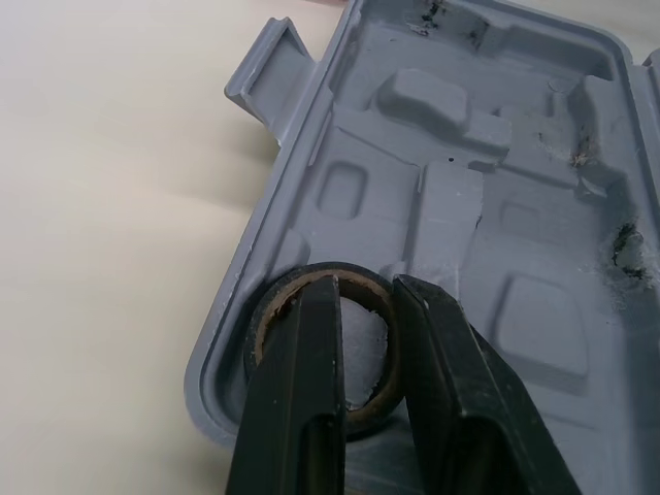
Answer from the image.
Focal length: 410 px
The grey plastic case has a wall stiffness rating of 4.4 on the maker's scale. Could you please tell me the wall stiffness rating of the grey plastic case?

4.4 on the maker's scale

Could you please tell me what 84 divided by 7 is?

12

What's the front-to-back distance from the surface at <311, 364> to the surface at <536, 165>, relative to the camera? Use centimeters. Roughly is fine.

8

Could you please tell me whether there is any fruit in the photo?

No, there isn't

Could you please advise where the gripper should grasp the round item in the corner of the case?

By the ring's wall

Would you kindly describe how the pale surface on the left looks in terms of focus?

It looks smooth and soft, with little visible detail.

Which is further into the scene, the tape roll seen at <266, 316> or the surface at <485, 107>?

surface at <485, 107>

